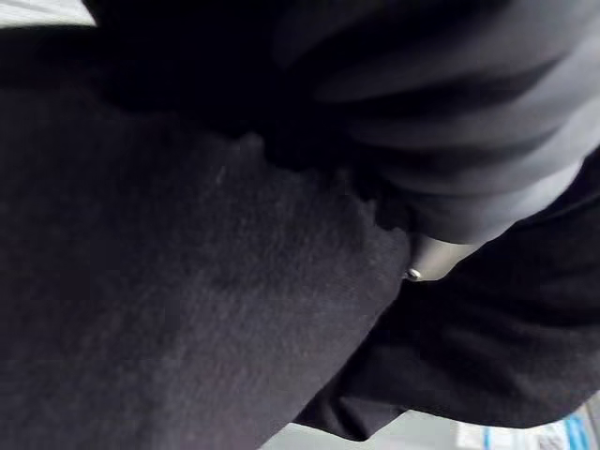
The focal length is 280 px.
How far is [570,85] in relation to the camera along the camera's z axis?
0.06 m

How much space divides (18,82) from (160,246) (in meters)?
0.05

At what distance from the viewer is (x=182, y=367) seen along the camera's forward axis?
0.08m

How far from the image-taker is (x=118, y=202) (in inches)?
3.08

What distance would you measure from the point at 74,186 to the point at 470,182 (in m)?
0.10

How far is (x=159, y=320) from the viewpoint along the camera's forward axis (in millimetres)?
88

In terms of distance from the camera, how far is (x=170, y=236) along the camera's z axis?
9.1cm

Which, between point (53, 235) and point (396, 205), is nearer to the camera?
point (53, 235)

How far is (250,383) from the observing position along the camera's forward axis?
0.381 ft

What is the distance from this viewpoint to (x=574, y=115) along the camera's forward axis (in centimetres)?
6.7

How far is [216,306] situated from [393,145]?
0.265ft

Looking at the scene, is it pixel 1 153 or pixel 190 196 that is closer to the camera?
pixel 1 153

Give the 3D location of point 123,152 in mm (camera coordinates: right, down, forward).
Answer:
(-54, -24, 83)

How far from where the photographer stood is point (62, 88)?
0.227 ft

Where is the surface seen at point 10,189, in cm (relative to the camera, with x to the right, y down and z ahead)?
(-6.8, -1.0, 6.4)

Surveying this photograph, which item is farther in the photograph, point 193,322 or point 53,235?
point 193,322

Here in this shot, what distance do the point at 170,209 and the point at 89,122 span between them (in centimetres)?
3.0

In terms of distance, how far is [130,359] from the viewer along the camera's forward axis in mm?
80

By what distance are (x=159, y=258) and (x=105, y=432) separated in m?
0.04

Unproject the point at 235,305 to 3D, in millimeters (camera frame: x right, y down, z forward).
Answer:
(-20, 20, 79)
